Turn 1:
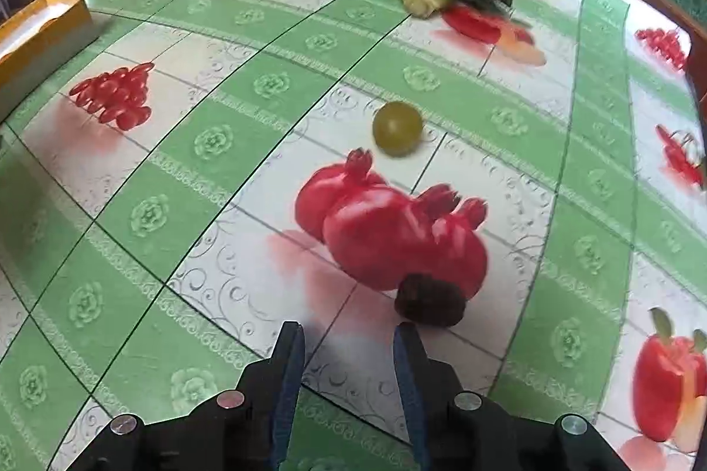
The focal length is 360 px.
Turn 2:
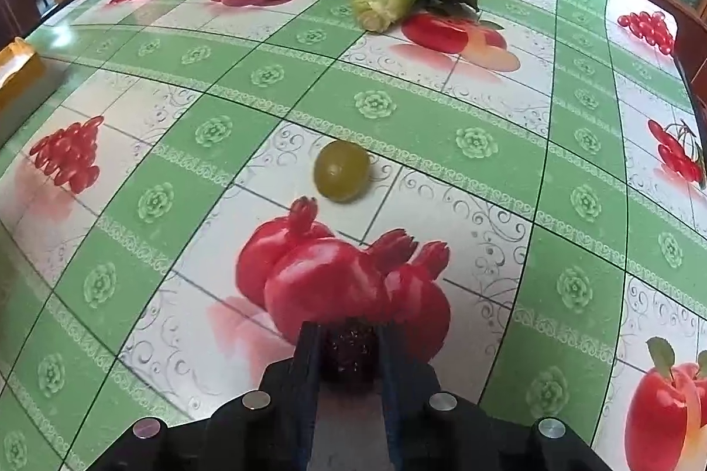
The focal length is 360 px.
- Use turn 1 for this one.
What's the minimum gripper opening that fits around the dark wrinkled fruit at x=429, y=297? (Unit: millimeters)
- 19 mm
